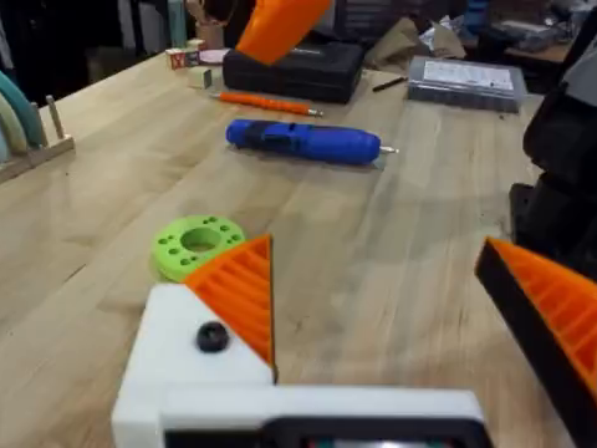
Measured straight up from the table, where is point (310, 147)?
2.6 cm

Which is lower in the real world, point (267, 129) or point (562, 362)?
Point (267, 129)

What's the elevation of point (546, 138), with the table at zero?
13.0 cm

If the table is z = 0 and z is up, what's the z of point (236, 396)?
21.4 cm

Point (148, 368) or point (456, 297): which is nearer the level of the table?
Point (456, 297)

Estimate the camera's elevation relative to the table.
28.7 cm

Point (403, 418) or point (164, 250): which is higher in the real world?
Point (403, 418)

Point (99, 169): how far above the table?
0.0 cm

